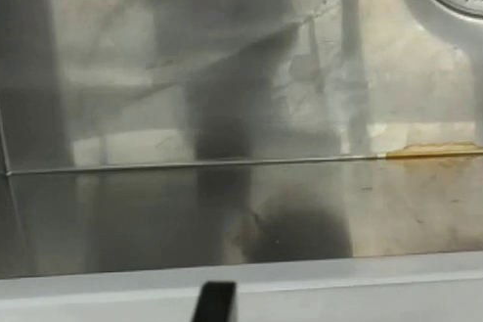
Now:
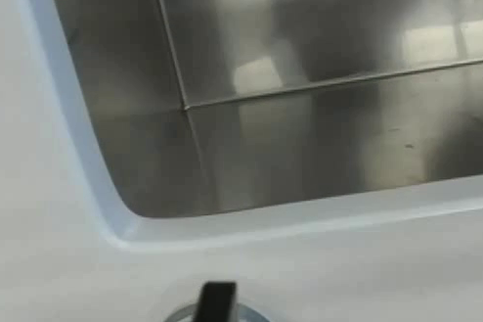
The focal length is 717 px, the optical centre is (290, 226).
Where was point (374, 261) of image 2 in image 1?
out of view
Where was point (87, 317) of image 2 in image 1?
out of view
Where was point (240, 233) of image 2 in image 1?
[14, 299]
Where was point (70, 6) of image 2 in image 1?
out of view
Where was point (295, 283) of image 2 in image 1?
out of view
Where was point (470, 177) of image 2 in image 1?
[225, 266]
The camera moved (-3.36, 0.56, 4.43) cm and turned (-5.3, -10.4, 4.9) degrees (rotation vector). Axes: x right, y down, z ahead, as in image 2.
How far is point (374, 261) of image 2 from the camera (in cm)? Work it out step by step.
Match in image 1: out of view, so can't triangulate
Depth ≈ 23.3 cm
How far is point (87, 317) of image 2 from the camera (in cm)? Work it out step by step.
Match in image 1: out of view, so can't triangulate
Depth ≈ 24.4 cm
